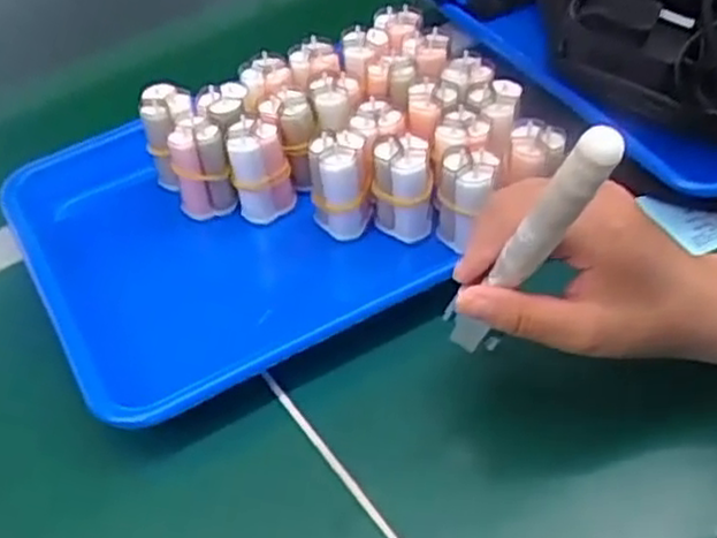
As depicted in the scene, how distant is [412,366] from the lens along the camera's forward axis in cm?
47.6

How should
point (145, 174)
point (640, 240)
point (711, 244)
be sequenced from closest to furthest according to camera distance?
point (640, 240)
point (711, 244)
point (145, 174)

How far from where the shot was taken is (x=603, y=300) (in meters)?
0.38

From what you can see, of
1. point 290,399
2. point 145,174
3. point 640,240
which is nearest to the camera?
point 640,240

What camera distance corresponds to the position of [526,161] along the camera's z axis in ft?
1.60

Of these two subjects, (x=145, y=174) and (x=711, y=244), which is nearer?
(x=711, y=244)

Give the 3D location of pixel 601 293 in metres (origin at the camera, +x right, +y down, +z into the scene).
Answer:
(0.110, 0.011, 0.374)

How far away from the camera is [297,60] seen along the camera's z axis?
56.7cm

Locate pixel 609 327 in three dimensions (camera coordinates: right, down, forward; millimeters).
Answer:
(114, 27, 378)

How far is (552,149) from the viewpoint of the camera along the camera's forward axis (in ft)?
1.59

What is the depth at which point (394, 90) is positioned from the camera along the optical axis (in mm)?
544

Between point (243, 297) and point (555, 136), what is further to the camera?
point (243, 297)

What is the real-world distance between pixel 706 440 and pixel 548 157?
17.8 cm

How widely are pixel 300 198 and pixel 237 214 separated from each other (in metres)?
0.04

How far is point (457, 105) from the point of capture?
51.5 centimetres

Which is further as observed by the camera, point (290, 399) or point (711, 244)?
point (711, 244)

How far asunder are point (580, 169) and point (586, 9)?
321 millimetres

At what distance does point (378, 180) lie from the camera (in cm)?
50.1

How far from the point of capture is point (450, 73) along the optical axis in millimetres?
550

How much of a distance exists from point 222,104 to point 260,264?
0.352 feet

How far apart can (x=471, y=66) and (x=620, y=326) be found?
0.774ft

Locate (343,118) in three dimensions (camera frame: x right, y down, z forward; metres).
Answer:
(-0.010, -0.097, 0.539)

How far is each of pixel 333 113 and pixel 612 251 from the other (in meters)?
0.23
